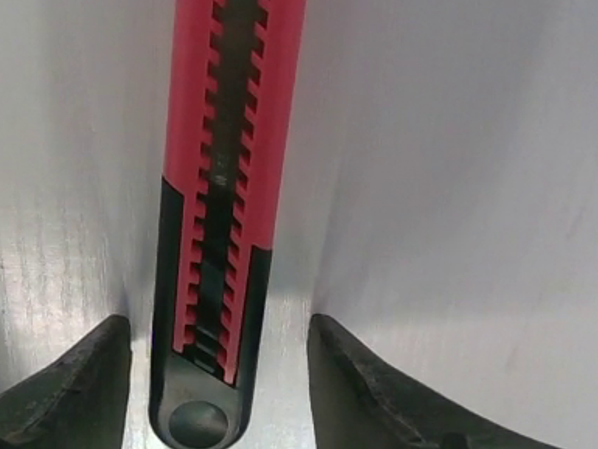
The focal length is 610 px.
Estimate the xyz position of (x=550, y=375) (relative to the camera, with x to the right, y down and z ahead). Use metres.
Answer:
(0.066, 0.040, 0.166)

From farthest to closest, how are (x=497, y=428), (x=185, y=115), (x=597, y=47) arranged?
(x=597, y=47) → (x=185, y=115) → (x=497, y=428)

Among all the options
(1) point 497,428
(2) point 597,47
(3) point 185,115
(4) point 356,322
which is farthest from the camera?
(4) point 356,322

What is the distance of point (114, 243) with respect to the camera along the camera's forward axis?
0.137 metres

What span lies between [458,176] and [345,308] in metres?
0.041

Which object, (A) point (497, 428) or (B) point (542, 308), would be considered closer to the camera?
(A) point (497, 428)

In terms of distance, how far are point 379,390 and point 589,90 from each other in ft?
0.267

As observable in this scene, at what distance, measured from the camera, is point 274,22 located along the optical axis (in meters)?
0.108

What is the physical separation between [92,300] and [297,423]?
0.065 m

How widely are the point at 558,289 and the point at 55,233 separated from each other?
0.398 ft

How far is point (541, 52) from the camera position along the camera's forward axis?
13.1 centimetres

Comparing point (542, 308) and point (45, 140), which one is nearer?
point (45, 140)

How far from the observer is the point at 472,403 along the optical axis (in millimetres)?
167

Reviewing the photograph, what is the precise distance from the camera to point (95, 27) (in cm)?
11.8

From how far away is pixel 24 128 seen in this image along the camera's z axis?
0.408 ft

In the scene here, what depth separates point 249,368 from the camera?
13.6 centimetres

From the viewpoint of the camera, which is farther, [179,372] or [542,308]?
[542,308]

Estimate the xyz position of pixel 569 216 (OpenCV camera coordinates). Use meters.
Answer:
(0.061, -0.002, 0.147)

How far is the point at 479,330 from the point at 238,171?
0.078 meters

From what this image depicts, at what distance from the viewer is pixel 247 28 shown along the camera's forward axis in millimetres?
110

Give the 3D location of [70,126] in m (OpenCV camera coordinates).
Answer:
(-0.049, -0.021, 0.125)

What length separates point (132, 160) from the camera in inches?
5.11
